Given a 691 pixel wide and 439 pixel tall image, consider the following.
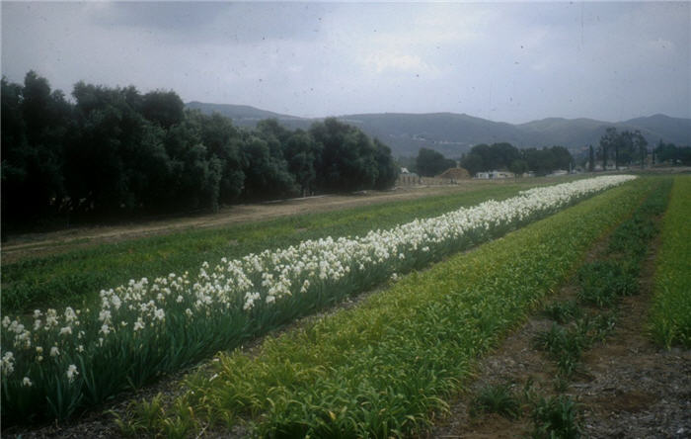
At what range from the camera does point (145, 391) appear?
203 inches

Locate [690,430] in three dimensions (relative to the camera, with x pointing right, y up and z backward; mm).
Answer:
(2996, -1830, -4141)

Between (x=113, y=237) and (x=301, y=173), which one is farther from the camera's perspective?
(x=301, y=173)

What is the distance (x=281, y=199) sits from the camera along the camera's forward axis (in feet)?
134

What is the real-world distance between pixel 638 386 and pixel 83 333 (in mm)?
6189

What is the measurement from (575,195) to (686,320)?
27.3 meters

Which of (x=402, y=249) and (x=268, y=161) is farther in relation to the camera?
(x=268, y=161)

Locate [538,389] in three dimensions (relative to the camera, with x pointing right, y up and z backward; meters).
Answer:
(2.10, -1.84, -5.18)

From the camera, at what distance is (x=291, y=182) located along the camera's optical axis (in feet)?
130

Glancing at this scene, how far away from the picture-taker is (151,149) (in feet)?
82.6

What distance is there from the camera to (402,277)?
33.3 ft

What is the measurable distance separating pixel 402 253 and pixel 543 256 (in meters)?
3.22

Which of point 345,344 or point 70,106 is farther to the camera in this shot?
point 70,106

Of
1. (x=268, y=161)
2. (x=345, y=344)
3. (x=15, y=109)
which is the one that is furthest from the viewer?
(x=268, y=161)

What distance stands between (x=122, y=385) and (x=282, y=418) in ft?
6.59

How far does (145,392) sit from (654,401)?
531 centimetres

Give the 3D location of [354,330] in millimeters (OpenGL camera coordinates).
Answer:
(120, -1424, -6113)

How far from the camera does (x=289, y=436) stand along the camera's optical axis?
12.9 ft

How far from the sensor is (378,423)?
396 centimetres

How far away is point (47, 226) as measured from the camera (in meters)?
21.9

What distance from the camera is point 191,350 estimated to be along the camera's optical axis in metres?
5.51

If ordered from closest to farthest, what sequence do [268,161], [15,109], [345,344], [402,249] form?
[345,344]
[402,249]
[15,109]
[268,161]

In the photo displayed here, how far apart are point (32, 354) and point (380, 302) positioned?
15.8ft
